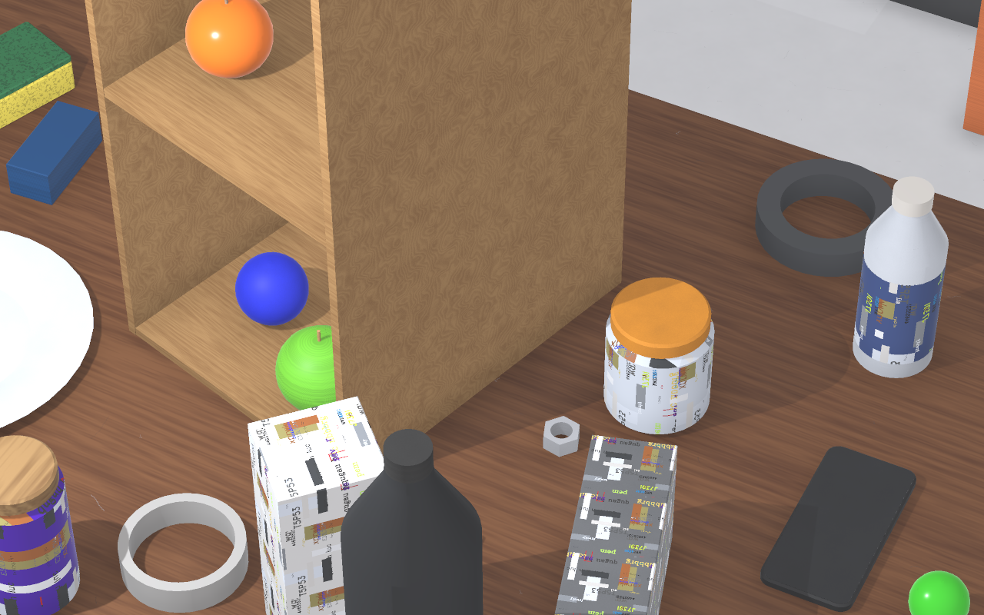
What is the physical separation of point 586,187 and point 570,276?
83mm

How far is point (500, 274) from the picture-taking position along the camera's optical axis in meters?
2.119

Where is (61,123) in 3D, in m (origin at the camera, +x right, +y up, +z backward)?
(-0.354, 0.151, -2.354)

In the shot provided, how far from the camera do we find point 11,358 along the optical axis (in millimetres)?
2204

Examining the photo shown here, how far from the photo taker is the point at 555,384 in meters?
2.187

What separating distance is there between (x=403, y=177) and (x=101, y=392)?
0.363 metres

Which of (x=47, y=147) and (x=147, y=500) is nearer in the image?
(x=147, y=500)

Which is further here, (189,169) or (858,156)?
(858,156)

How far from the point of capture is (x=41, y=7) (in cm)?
251.4

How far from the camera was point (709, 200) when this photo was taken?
2.333 metres

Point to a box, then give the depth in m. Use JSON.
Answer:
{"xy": [54, 152], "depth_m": 2.329}

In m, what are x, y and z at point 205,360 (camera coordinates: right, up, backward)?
(-0.220, -0.040, -2.197)

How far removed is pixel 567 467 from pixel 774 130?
5.662 ft

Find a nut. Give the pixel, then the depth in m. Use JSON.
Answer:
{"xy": [563, 429], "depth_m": 2.146}

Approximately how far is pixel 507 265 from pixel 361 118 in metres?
0.272

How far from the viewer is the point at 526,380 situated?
2190mm

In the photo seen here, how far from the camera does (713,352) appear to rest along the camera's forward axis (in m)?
2.211

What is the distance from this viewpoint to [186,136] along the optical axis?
2.013 m

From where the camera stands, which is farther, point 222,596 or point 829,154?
point 829,154
